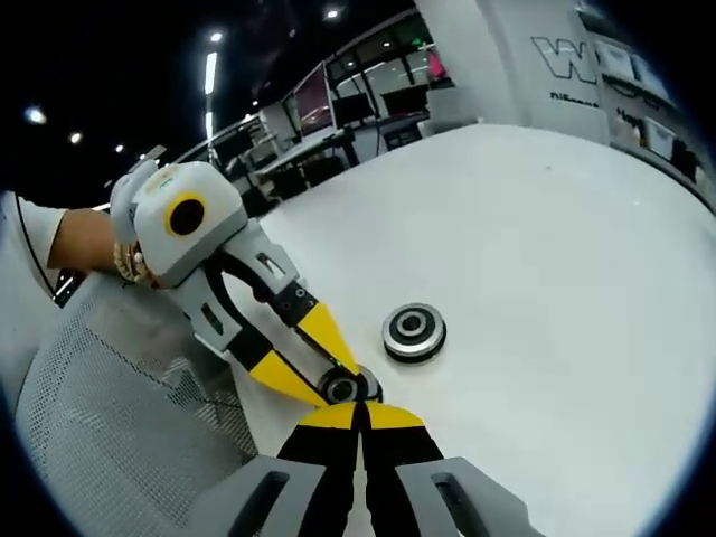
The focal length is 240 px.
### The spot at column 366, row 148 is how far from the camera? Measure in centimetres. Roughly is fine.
165 centimetres.

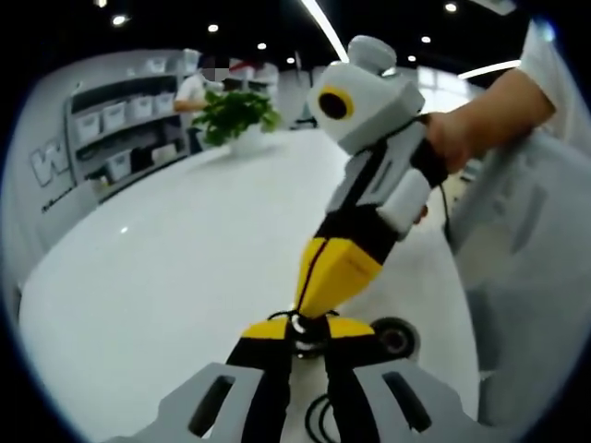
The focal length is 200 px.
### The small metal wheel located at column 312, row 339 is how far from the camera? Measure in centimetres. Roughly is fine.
11 centimetres.

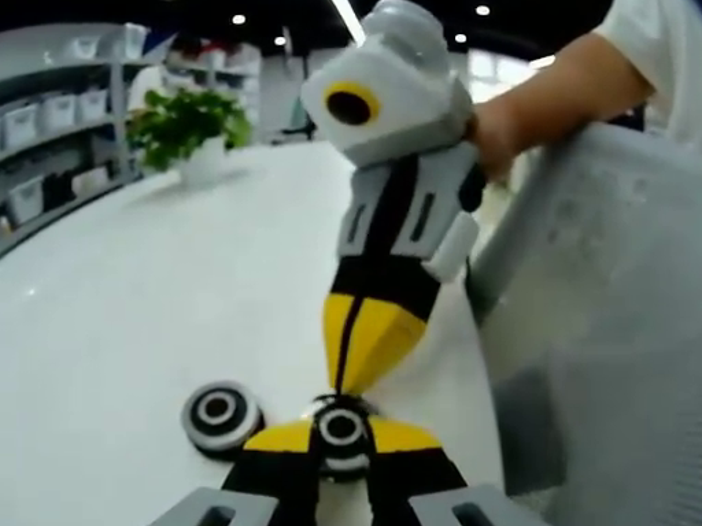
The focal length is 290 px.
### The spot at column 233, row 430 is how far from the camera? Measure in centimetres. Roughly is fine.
11 centimetres.

